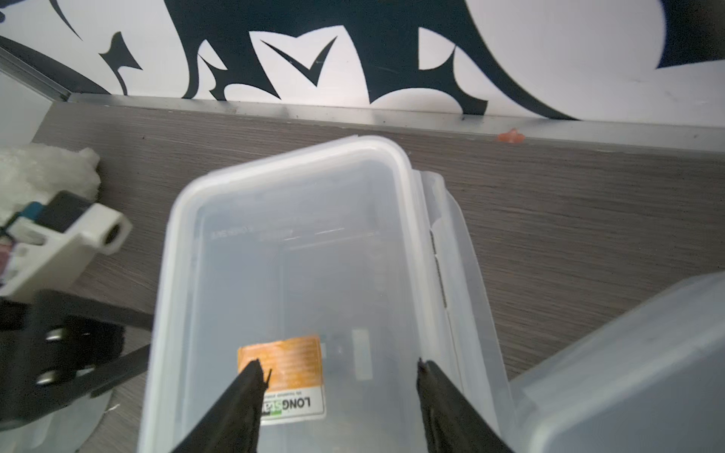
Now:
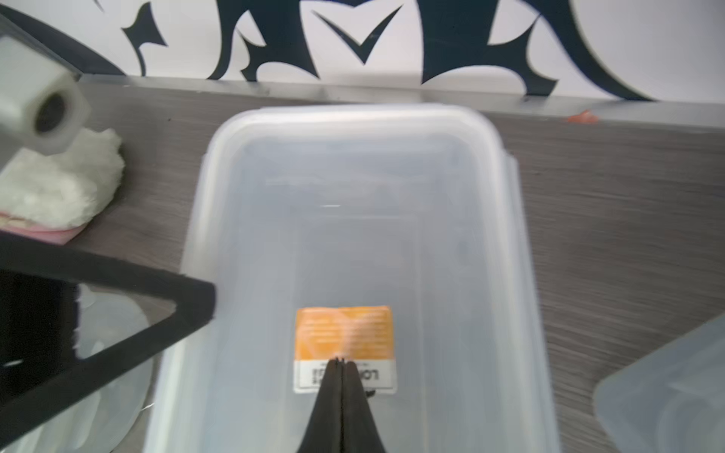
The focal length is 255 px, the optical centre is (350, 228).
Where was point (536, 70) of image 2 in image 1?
[466, 92]
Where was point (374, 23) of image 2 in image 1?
[316, 51]
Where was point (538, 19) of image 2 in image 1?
[456, 48]
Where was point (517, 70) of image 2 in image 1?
[450, 92]
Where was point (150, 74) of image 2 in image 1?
[131, 93]
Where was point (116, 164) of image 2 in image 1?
[91, 181]
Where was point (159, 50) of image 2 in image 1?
[136, 73]
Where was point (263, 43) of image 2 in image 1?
[224, 67]
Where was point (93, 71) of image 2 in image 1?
[81, 91]
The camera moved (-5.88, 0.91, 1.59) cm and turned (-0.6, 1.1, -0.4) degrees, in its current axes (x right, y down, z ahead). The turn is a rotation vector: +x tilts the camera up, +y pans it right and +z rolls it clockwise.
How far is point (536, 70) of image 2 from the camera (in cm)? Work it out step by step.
In image 1: (466, 92)
Lens distortion: small, but non-square pixels can throw off triangulation
Estimated depth ≈ 22.4 cm
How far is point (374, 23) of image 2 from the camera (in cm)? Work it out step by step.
In image 1: (316, 51)
Lens distortion: small, but non-square pixels can throw off triangulation
Estimated depth ≈ 23.6 cm
